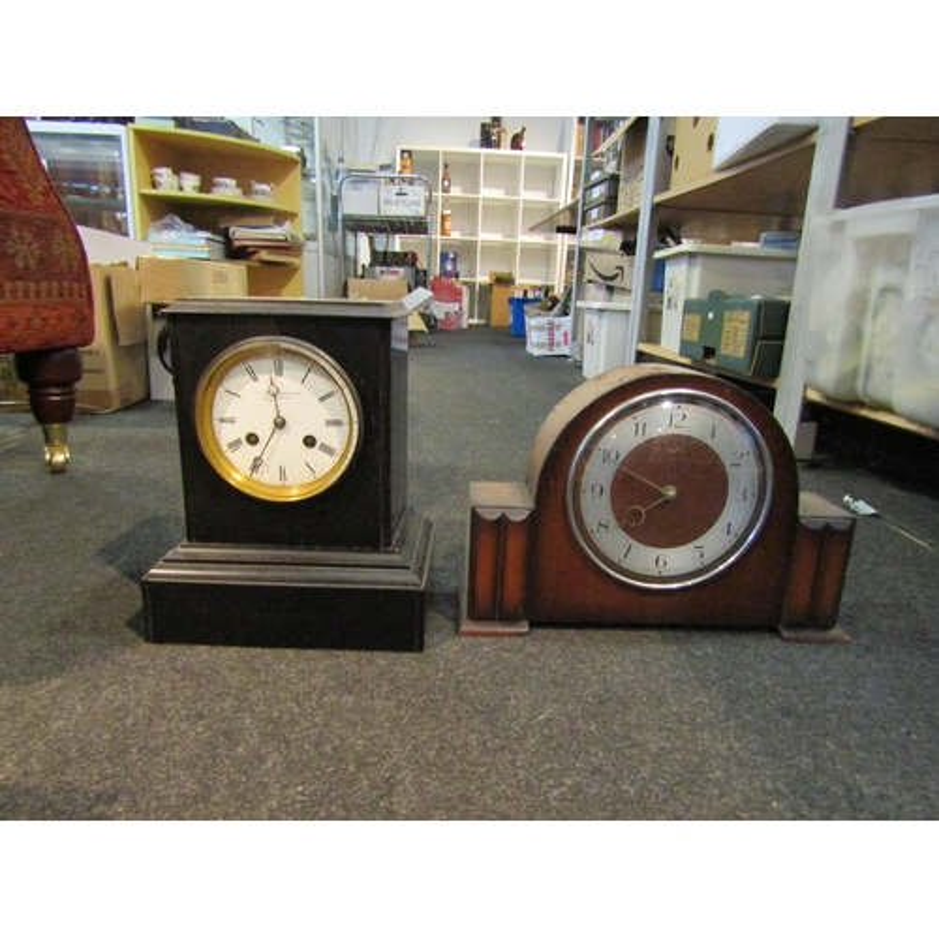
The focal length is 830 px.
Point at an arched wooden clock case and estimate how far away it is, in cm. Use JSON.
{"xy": [656, 519], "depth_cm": 69.4}
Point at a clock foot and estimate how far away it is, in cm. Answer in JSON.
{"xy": [292, 598], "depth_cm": 67.8}
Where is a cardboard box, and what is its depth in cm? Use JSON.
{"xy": [115, 342], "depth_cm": 156.4}
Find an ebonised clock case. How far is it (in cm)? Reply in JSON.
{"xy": [303, 539], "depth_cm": 69.8}
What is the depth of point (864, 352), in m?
1.083
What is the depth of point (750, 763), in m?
0.570
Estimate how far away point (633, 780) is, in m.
0.550
